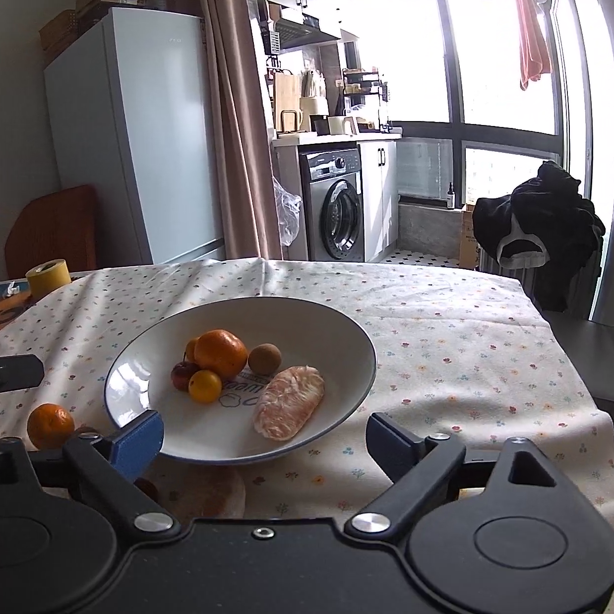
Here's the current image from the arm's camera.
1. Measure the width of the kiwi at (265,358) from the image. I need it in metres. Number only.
0.028
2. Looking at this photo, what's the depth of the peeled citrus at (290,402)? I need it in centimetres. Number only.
25.1
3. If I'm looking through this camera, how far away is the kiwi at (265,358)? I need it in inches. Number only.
11.8
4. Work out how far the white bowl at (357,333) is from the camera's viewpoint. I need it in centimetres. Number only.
29.1
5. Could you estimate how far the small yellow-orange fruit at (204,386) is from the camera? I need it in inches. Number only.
10.9
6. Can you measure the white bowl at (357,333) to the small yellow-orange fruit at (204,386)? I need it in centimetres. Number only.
12.7
